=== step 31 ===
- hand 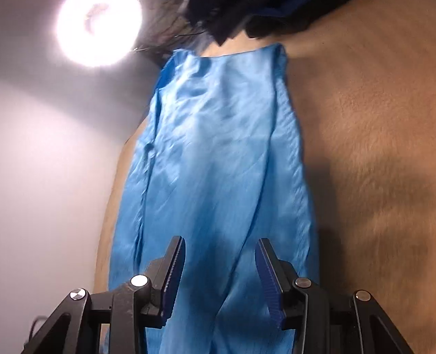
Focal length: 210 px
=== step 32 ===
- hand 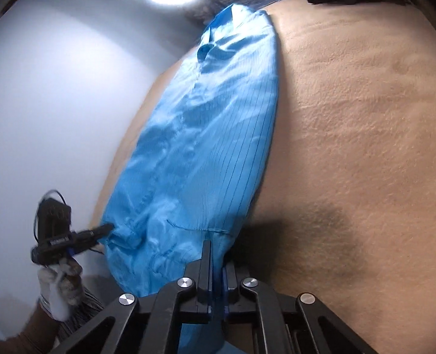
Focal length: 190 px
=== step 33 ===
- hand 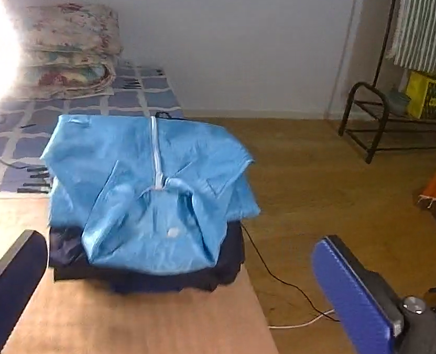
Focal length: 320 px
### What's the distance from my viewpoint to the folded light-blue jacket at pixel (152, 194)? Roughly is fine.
About 47 centimetres

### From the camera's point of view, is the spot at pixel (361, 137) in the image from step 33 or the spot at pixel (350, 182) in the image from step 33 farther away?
The spot at pixel (361, 137) in the image from step 33

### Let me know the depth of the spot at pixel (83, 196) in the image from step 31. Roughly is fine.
About 63 centimetres

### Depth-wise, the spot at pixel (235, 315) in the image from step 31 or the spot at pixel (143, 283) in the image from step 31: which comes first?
The spot at pixel (143, 283) in the image from step 31

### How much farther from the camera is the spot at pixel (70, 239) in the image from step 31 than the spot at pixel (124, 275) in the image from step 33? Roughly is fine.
13 centimetres

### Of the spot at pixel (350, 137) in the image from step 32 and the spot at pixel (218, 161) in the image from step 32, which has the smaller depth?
The spot at pixel (350, 137) in the image from step 32

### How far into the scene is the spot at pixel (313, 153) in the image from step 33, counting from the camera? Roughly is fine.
About 168 centimetres

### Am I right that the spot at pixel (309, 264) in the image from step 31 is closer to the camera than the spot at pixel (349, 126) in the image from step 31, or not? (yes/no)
Yes

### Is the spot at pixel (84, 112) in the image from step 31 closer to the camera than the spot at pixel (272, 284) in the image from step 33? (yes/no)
Yes

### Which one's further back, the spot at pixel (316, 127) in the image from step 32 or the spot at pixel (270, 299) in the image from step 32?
The spot at pixel (316, 127) in the image from step 32

